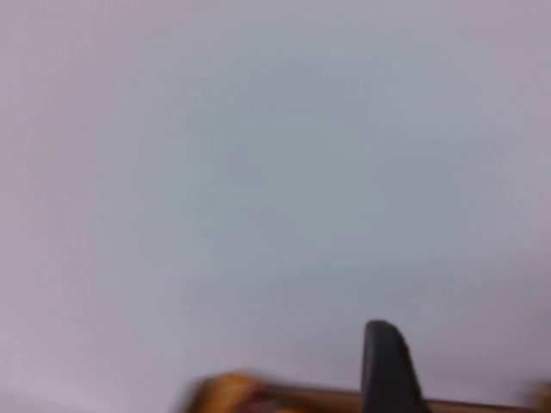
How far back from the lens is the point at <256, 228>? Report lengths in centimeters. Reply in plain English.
From the viewpoint of this photo, the point at <256, 228> is 38.0 centimeters away.
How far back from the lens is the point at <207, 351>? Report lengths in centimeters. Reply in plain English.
From the viewpoint of this photo, the point at <207, 351> is 49.2 centimeters away.
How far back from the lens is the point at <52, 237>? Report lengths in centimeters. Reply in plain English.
From the viewpoint of this photo, the point at <52, 237> is 47.7 centimeters away.
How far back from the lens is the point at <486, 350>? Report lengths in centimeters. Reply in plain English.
From the viewpoint of this photo, the point at <486, 350> is 35.8 centimeters away.
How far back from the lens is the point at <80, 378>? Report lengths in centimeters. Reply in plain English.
From the viewpoint of this photo, the point at <80, 378> is 56.0 centimeters away.
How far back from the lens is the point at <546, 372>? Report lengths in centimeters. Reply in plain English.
From the viewpoint of this photo, the point at <546, 372> is 35.2 centimeters away.
